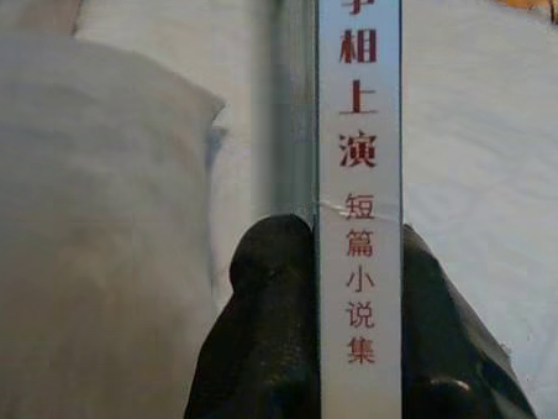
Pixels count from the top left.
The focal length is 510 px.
### Tell me the distance between the camera and point column 163, row 106. (Unit: m) Roughly is fine. Digits only.
0.40

### Can you tell me whether the book at column 358, row 92 or the grey pillow at column 32, row 252 is closer to the camera?
book

### Tell me the distance from the viewpoint to point column 452, row 168. (Unit: m) Roughly is fine. Digits only.
0.50

### Work out whether point column 341, row 114 or point column 63, row 167 is the more distant one.
point column 63, row 167

